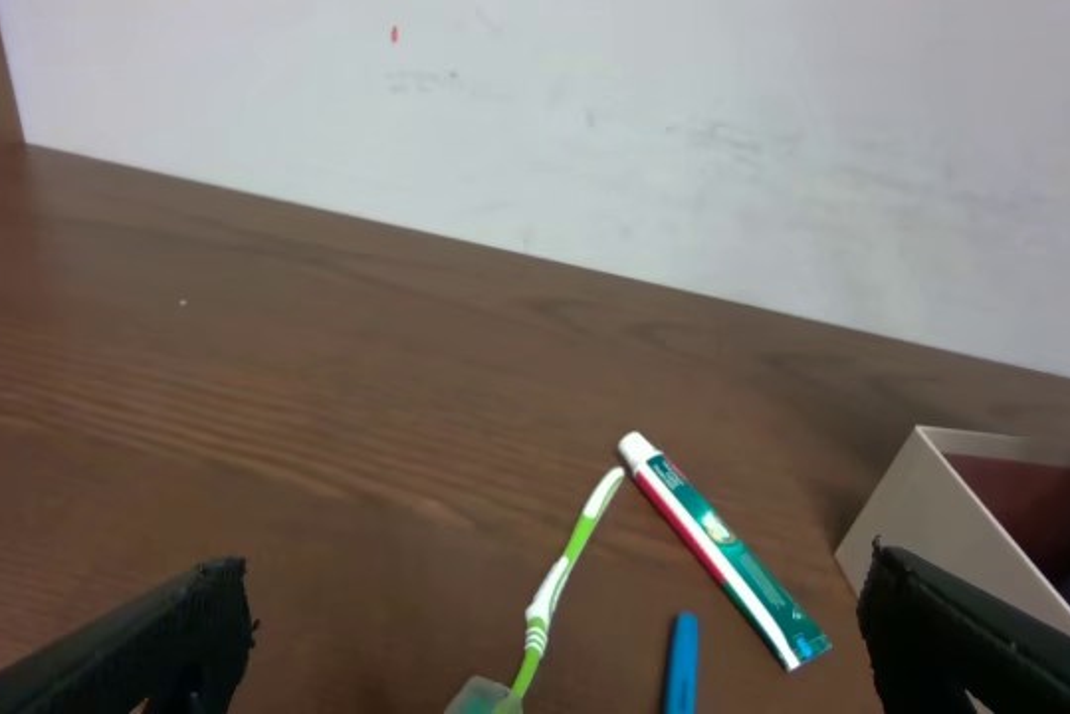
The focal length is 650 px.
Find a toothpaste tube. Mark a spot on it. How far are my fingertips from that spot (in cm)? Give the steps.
Where the fingertips would meet: pixel (538, 586), depth ≈ 9.5 cm
Toothpaste tube: pixel (797, 641), depth ≈ 28.9 cm
Ahead = object depth − fingertip depth = 28.9 − 9.5 = 19.4 cm
Right of the fingertips ≈ 11.5 cm
Down from the fingertips ≈ 9.4 cm
Total distance = √(ahead² + right² + down²) = √(19.4² + 11.5² + 9.4²) = 24.4 cm
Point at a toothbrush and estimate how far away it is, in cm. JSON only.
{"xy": [541, 611], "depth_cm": 27.7}
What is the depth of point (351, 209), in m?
0.62
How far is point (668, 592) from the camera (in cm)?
31.0
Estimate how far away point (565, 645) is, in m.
0.27
